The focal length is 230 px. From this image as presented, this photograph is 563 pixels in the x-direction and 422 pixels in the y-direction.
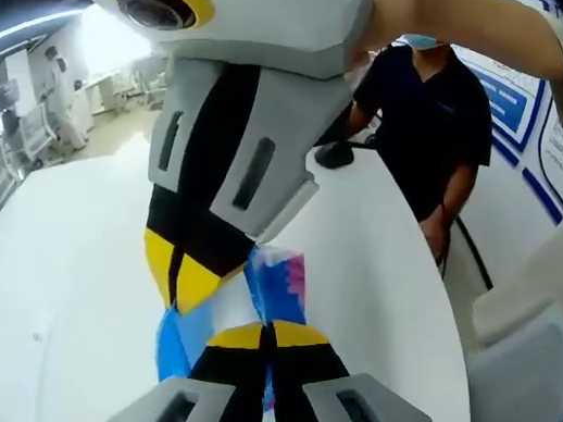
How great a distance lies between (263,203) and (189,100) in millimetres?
52

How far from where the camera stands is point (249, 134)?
0.240 feet

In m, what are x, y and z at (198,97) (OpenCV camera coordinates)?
(-0.032, -0.045, 0.078)

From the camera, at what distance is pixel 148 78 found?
311.3 cm

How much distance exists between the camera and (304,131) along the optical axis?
0.067 metres

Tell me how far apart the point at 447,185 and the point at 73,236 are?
39.03 inches

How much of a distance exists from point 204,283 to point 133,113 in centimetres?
409.7

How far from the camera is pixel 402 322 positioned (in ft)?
0.731

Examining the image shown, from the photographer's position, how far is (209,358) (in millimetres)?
65

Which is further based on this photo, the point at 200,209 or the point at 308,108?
the point at 200,209

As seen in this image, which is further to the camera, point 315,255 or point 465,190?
point 465,190

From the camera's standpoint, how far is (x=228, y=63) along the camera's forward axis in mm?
72

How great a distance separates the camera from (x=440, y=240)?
531mm

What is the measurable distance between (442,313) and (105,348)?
0.423m

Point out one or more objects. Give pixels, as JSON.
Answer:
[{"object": "soft blue packet", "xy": [279, 283]}, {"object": "white table", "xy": [54, 287]}]

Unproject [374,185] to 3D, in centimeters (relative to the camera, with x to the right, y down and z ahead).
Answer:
(17.6, -4.9, 40.9)

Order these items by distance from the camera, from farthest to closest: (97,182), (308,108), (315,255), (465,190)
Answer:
(465,190), (97,182), (315,255), (308,108)

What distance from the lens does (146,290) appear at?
9.28 inches
